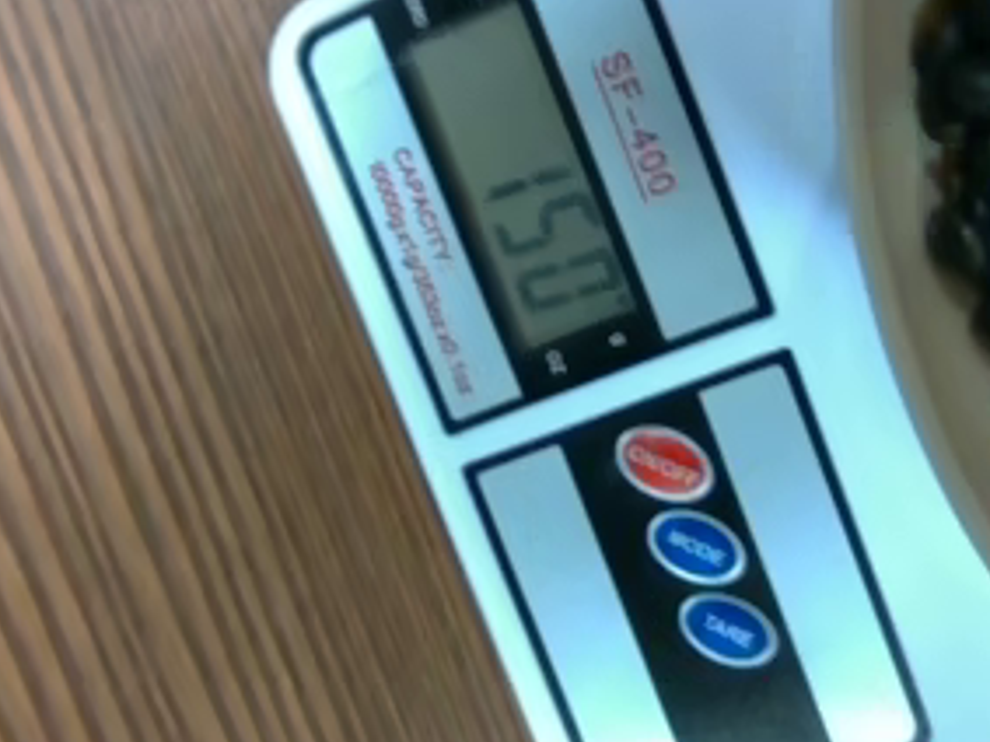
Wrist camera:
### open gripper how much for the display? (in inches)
About 0.8 inches.

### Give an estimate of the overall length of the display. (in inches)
About 2.0 inches.

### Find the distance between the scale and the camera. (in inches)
About 6.7 inches.

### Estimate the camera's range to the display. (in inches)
About 6.9 inches.

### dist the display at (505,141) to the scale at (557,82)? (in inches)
About 0.5 inches.

